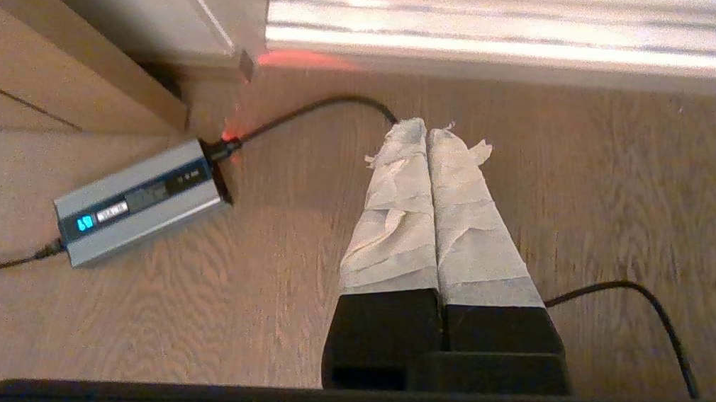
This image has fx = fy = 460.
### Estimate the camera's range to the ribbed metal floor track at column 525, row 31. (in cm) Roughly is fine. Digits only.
67

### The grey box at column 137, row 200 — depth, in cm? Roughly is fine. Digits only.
64

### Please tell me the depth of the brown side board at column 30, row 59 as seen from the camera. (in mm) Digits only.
460

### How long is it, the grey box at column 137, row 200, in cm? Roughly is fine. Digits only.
23

